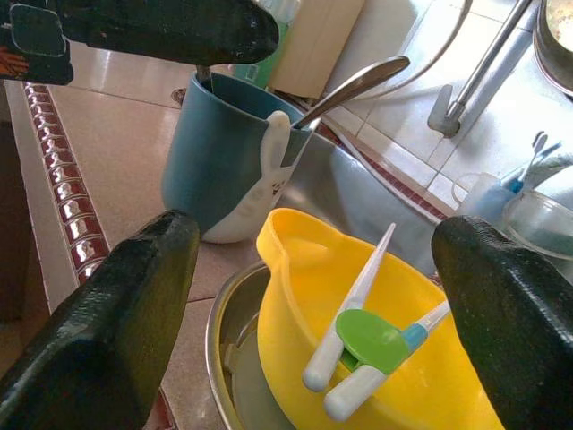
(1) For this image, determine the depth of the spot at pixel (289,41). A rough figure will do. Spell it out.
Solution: Sixty-four centimetres.
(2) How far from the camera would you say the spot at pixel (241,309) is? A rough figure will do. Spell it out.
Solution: Seventeen centimetres.
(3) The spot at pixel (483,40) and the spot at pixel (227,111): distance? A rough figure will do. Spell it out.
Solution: Fifty-five centimetres.
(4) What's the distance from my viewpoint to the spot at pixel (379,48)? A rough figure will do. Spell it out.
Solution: Seventy centimetres.
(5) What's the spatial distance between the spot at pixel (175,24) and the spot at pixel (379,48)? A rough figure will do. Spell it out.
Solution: Sixty-seven centimetres.
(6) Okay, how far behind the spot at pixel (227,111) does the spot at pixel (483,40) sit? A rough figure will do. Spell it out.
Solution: Thirty-eight centimetres.
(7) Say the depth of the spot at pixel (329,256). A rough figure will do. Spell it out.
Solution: Twenty centimetres.
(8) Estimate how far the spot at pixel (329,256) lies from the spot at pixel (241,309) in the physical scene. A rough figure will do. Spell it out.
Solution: Six centimetres.
